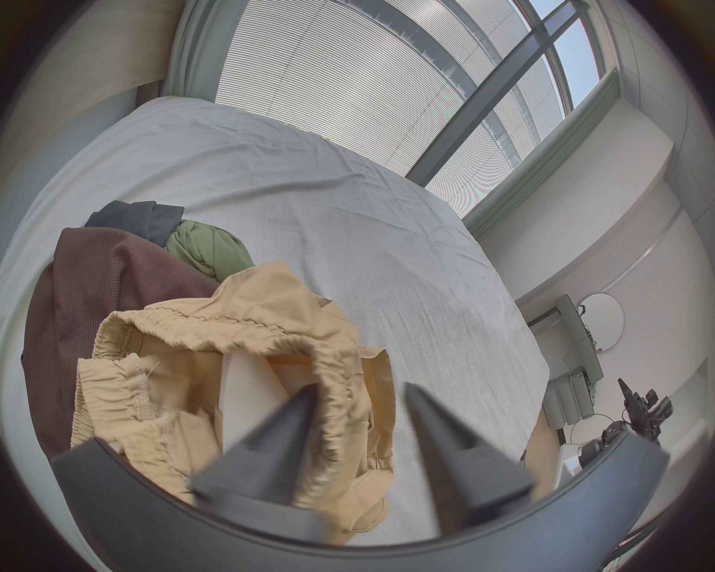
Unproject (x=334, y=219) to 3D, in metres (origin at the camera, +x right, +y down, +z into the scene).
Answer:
(-0.048, -0.148, 0.416)

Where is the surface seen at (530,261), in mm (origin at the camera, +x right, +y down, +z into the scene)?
(1661, -235, 1442)

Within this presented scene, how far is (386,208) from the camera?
61.4 cm

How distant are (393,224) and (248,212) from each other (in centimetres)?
40.7

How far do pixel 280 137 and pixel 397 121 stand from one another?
0.789 meters

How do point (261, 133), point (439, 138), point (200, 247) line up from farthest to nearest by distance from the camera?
point (439, 138) → point (261, 133) → point (200, 247)

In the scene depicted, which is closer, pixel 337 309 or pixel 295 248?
pixel 337 309

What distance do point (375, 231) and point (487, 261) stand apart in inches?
38.67

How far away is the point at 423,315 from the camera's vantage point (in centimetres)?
39.8

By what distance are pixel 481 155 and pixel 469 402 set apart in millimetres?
1634

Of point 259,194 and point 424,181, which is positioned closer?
point 259,194

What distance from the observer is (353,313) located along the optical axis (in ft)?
0.996

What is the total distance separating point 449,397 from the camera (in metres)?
0.310

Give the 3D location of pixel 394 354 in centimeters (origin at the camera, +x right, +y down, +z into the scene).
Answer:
(6.3, 11.2, 30.3)

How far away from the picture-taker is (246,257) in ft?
0.697

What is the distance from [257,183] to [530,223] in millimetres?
2222

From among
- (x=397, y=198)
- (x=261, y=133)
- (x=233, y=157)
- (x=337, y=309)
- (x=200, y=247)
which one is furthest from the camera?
(x=397, y=198)

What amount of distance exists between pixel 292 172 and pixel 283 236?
0.250m

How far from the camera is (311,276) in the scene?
299mm

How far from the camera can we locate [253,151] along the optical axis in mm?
410

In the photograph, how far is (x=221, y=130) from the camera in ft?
1.290

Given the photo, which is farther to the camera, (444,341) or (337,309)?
(444,341)

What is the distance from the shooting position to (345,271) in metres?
0.346
